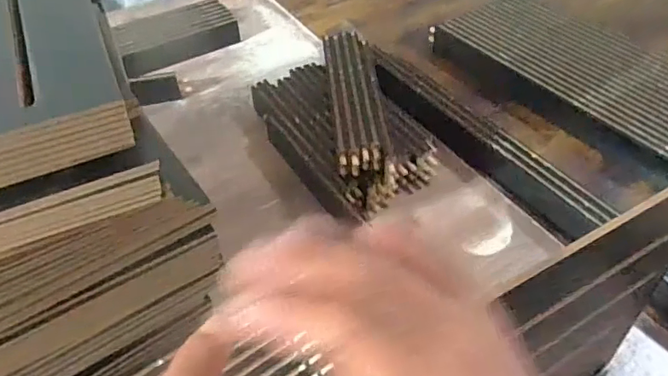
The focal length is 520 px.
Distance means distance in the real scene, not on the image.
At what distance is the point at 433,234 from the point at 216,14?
641 millimetres

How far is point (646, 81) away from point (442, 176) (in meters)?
0.39

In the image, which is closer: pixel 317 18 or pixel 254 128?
pixel 254 128

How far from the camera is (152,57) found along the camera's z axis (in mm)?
1022

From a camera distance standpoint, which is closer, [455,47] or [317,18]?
[455,47]

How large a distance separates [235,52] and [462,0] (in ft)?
1.70

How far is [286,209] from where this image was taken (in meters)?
0.76

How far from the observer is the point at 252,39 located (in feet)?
3.48

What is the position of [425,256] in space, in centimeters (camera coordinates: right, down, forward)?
(12.3, 9.0, 69.6)

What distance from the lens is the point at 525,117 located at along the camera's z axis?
33.95 inches

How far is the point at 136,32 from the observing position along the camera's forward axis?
1000mm

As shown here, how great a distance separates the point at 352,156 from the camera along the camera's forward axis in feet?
2.27

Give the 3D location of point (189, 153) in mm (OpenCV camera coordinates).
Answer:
(-223, -56, 827)

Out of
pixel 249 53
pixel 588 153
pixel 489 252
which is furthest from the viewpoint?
pixel 249 53

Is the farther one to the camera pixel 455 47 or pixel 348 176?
pixel 455 47

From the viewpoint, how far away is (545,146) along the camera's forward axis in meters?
0.82

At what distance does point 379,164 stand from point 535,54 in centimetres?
41.3

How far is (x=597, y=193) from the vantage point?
2.480ft

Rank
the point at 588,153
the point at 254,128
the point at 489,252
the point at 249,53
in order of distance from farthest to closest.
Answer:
the point at 249,53
the point at 254,128
the point at 588,153
the point at 489,252

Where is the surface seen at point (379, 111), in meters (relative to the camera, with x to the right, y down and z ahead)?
(0.065, -0.109, 0.725)

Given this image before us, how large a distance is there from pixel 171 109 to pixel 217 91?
88 millimetres

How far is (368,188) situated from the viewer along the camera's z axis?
72.3 centimetres

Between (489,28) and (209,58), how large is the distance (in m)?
0.55
